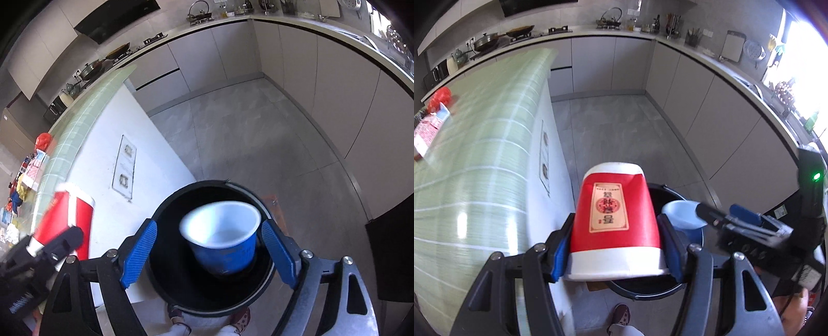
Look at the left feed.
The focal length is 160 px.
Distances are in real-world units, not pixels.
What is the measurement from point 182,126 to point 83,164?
4.269 feet

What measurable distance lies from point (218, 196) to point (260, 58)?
5.715ft

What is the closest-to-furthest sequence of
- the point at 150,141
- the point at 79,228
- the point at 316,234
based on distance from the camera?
the point at 79,228, the point at 150,141, the point at 316,234

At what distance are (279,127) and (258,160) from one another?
1.180ft

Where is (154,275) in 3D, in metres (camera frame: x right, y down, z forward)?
(-0.098, 0.178, 0.241)

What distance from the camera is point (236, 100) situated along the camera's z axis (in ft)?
4.67

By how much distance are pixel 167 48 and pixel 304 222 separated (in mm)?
1783

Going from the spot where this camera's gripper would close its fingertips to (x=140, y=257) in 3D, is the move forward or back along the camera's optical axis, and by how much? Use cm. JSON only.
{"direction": "back", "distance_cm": 4.6}

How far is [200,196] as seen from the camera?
304 millimetres

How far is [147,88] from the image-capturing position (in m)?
1.43

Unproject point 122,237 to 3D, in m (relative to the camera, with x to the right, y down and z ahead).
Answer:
(-0.197, 0.135, 0.308)

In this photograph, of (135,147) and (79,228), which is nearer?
(79,228)

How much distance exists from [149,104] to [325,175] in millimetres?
1864

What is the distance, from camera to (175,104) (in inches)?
67.27

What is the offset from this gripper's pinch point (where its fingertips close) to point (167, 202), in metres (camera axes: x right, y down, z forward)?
(-0.080, 0.010, 0.167)

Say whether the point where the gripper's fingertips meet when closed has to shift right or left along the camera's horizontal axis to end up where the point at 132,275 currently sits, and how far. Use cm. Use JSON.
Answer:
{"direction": "left", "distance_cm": 4.3}

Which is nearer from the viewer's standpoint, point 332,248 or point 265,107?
point 332,248

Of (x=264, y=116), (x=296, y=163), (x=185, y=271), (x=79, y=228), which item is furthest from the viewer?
(x=264, y=116)

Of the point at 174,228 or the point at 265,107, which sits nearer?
the point at 174,228

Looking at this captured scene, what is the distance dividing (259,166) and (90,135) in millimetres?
957

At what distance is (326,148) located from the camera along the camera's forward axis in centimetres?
90.2

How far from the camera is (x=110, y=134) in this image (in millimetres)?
363

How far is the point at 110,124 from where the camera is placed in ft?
1.22

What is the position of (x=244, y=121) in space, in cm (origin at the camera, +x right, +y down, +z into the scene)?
(30.1, -48.2, 125.6)

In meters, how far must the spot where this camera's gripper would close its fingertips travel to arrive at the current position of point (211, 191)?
0.16

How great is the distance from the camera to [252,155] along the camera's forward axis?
42.43 inches

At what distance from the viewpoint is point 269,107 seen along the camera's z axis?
49.19 inches
